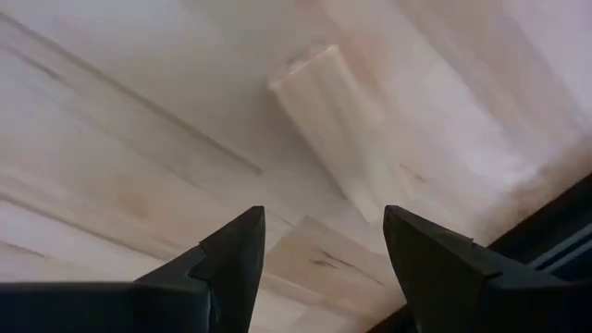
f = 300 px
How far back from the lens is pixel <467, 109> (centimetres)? 12.7 centimetres
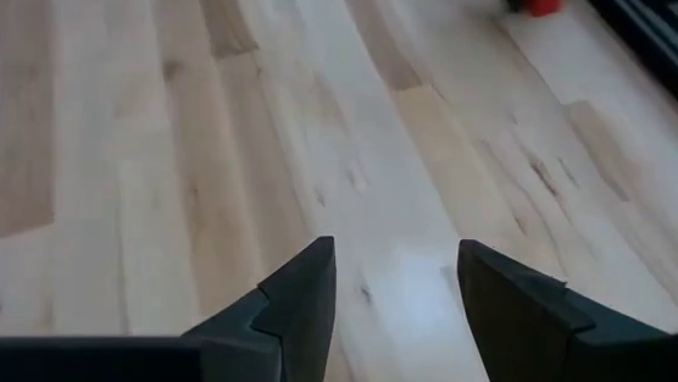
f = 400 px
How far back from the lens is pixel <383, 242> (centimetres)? 27.0 centimetres
